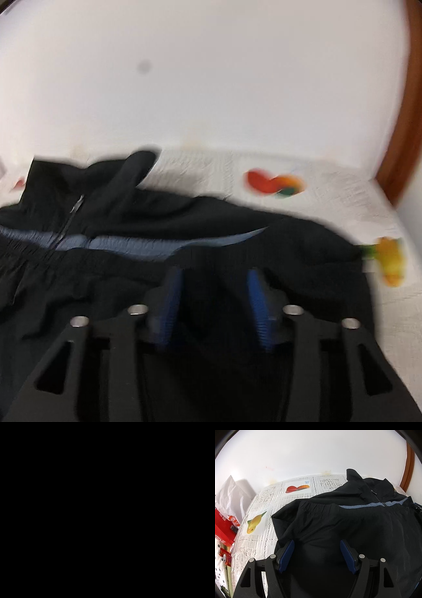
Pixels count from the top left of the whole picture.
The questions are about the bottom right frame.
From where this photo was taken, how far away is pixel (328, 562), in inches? 4.1 inches.
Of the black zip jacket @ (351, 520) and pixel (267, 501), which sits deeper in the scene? Pixel (267, 501).
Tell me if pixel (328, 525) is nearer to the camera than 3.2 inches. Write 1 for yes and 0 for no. 0
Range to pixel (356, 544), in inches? 4.7 inches.
